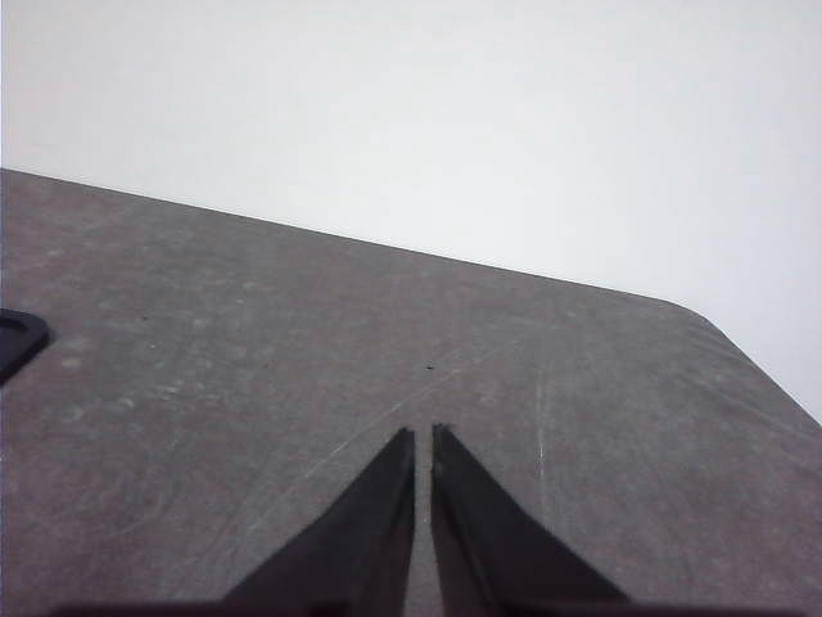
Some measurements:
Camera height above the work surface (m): 0.235
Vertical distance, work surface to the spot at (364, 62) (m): 0.203
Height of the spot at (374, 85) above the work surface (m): 0.183
